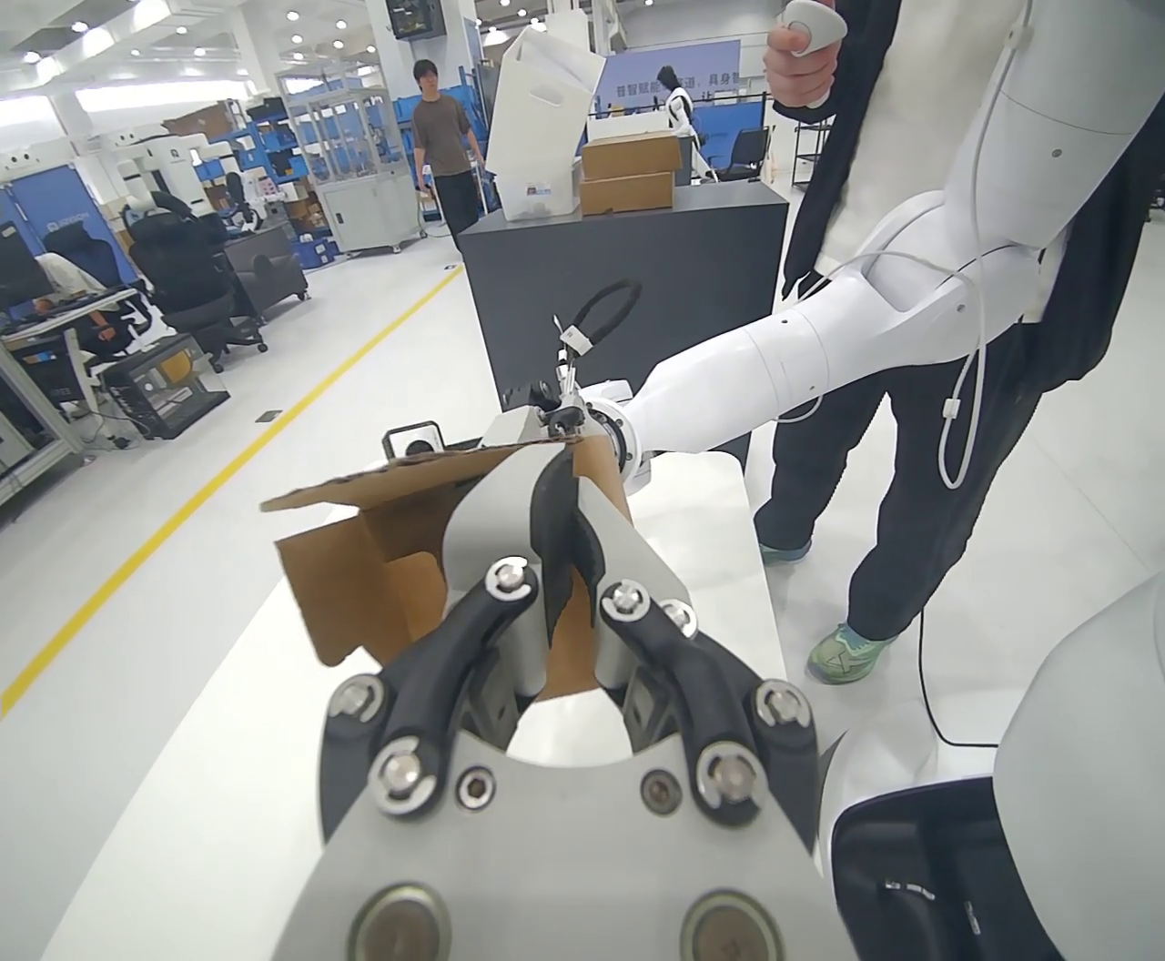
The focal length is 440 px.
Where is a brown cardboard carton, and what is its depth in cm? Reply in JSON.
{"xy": [633, 155], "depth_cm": 91.2}
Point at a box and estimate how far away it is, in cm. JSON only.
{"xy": [644, 191], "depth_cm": 94.8}
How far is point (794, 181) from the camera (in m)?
5.172
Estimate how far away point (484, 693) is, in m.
0.080
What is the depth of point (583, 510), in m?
0.120
